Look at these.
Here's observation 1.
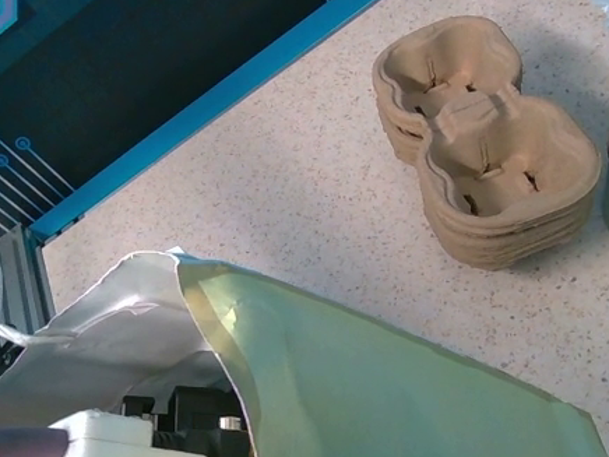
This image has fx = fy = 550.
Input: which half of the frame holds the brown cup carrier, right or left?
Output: right
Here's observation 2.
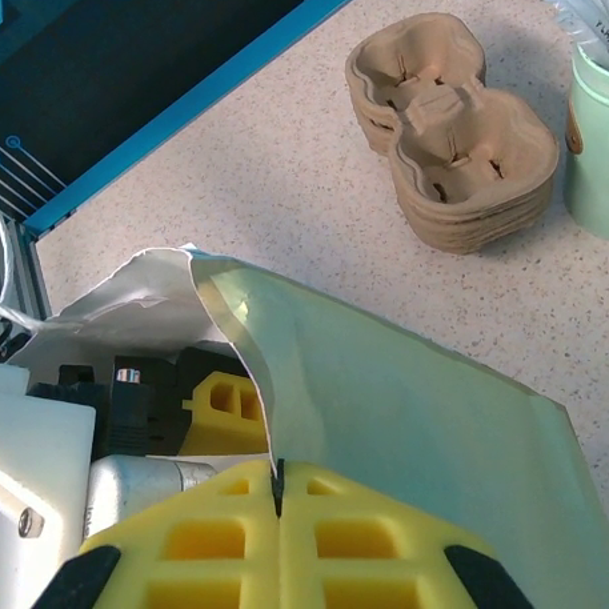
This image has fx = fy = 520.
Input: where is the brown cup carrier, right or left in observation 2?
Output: right
